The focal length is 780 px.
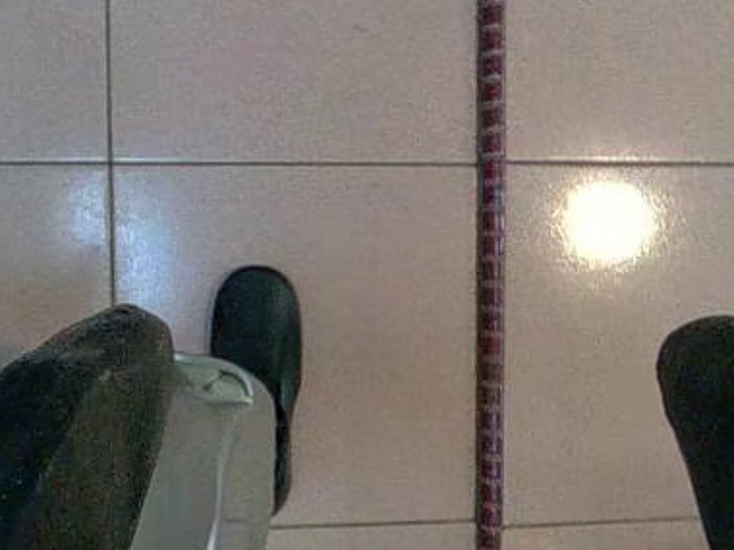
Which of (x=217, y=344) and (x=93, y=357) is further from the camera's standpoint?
(x=217, y=344)

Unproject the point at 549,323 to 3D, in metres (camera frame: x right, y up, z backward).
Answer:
(0.154, -0.042, -0.661)

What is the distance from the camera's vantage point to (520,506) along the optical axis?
0.662m

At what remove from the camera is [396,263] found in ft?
2.115

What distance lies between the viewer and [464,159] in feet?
2.098

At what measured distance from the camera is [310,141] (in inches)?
25.03

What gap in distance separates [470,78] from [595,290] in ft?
0.673

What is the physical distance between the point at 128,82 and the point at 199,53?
62 millimetres

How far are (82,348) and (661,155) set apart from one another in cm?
65.6

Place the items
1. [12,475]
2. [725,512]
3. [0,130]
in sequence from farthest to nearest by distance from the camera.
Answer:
[0,130] > [725,512] > [12,475]

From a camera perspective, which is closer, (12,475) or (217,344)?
(12,475)

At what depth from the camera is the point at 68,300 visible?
0.620 meters

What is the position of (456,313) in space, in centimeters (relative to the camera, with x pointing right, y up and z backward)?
(7.4, -3.3, -64.8)

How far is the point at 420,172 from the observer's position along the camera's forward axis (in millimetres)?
642

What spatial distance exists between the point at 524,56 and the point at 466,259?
175mm

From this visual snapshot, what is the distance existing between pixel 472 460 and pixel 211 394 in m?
0.375

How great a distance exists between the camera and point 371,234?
64.2cm

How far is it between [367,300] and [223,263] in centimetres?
12.3

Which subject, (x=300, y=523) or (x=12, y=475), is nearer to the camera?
(x=12, y=475)

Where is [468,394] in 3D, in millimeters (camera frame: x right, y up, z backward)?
(84, -101, -650)

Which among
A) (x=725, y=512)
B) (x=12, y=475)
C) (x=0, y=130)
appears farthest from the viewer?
(x=0, y=130)

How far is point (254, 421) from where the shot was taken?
0.344 metres

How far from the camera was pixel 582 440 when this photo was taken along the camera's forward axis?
2.187 ft
